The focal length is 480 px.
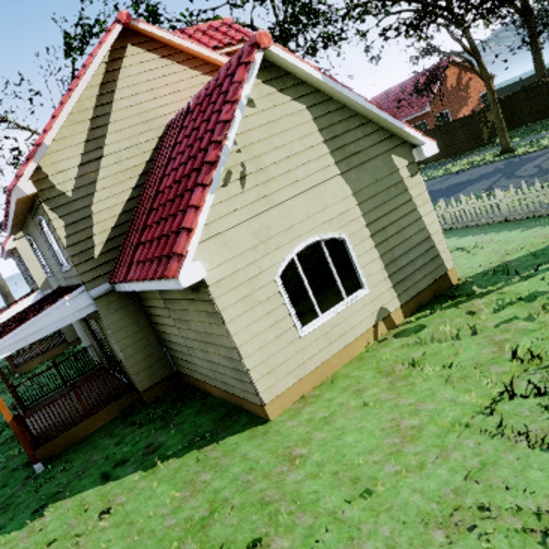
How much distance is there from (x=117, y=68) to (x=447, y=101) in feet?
123

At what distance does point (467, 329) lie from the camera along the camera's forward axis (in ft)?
30.2

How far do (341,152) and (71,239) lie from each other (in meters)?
7.03

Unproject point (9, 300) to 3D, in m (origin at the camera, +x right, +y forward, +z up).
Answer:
(-26.63, 48.06, -2.61)

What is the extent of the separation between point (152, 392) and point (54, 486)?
3.25m

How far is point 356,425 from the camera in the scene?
777cm

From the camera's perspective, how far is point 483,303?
32.6 feet

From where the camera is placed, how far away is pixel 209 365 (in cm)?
1059

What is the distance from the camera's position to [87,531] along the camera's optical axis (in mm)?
8194

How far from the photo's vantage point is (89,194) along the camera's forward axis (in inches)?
485

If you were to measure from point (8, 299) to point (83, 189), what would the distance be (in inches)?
1660

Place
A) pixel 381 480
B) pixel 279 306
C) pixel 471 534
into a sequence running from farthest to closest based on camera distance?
pixel 279 306 > pixel 381 480 > pixel 471 534

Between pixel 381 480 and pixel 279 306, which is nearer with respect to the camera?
pixel 381 480

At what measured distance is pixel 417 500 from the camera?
18.9 ft

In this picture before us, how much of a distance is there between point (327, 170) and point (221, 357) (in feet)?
14.5

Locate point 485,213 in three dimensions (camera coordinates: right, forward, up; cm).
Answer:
(678, 1551, 197)

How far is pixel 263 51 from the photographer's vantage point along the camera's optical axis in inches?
352

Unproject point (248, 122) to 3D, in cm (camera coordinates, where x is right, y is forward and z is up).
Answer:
(-50, 907, 289)

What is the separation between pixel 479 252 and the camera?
13065mm

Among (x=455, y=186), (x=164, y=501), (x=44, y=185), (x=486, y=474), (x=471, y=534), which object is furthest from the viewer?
(x=455, y=186)

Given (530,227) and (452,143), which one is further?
(452,143)

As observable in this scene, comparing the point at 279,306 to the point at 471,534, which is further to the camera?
the point at 279,306

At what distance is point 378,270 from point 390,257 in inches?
18.4
